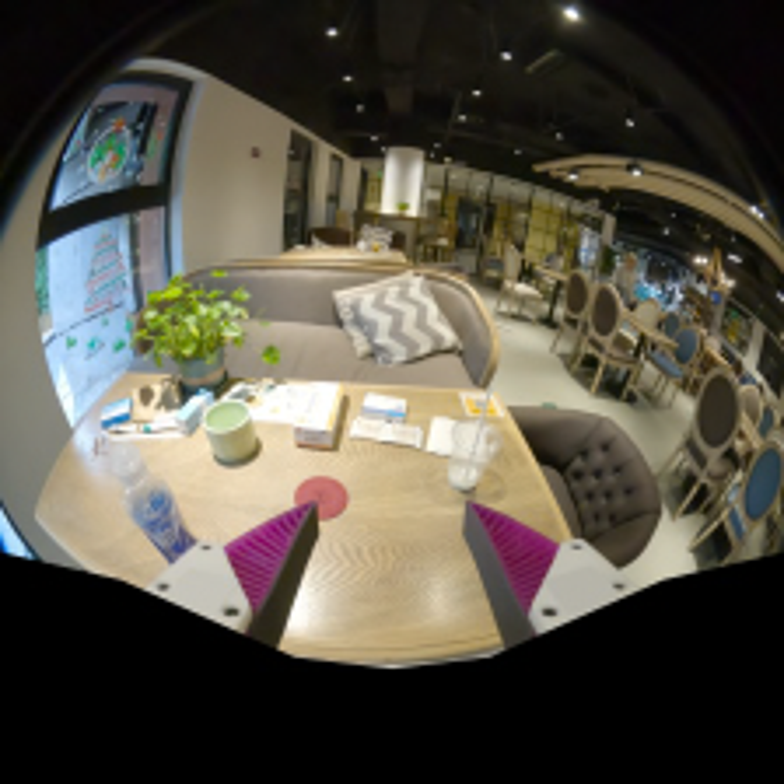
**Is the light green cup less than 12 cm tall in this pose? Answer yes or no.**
Yes.

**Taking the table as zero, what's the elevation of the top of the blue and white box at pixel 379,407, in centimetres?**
About 2.2 cm.

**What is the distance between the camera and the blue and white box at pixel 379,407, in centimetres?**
About 67.7 cm.

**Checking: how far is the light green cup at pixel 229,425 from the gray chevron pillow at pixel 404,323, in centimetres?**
About 97.1 cm.

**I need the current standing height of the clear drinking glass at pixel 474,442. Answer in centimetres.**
About 10.6 cm.

